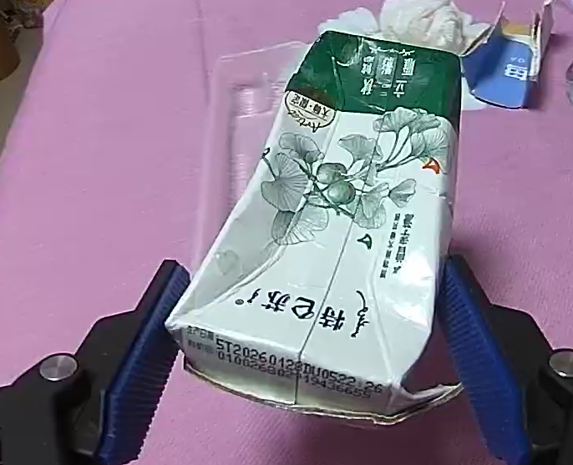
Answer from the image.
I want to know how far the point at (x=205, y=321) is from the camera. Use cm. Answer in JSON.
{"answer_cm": 10.2}
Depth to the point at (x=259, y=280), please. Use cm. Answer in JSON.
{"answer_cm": 11.0}
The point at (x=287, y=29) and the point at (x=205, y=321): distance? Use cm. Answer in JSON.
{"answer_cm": 27.8}
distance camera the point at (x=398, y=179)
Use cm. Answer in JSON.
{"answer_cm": 12.3}
